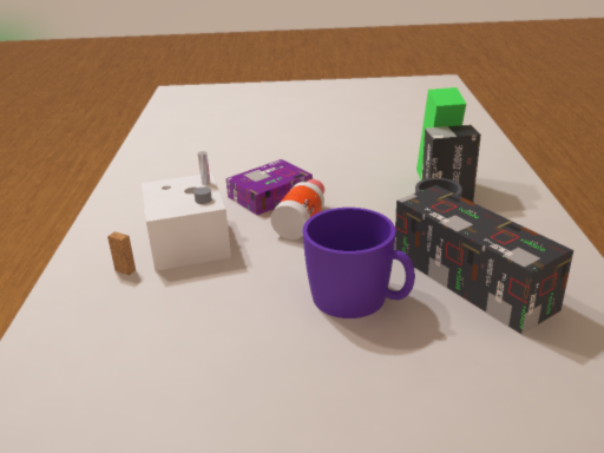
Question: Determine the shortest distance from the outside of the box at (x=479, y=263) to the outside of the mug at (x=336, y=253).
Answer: approximately 4.9cm

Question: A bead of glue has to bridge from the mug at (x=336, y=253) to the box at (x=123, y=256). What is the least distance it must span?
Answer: approximately 21.8cm

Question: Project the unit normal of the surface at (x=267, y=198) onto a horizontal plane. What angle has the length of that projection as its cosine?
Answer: approximately 1 degree

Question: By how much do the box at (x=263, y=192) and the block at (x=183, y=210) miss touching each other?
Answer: approximately 4.4cm

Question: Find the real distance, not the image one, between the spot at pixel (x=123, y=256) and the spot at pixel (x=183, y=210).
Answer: approximately 9.0cm

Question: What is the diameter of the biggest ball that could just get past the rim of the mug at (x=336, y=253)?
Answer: approximately 9.0cm

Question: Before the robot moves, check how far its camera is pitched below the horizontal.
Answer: approximately 30 degrees

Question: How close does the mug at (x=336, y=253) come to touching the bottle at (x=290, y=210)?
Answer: approximately 8.2cm

